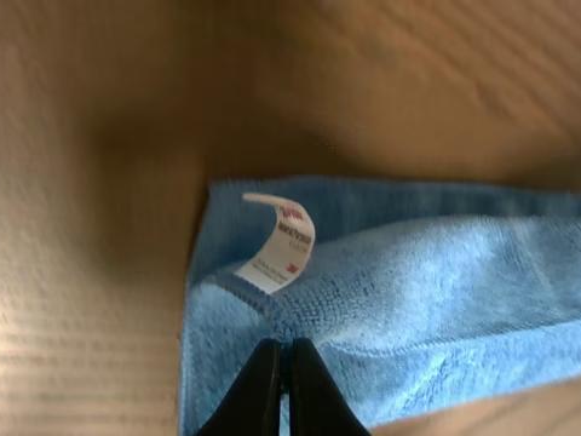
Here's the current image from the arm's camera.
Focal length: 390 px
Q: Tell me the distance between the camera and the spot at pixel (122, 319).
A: 14.8 cm
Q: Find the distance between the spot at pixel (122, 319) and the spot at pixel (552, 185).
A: 26.5 cm
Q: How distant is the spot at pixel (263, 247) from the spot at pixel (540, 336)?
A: 19.6 cm
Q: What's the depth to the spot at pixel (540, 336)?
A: 24.0 cm
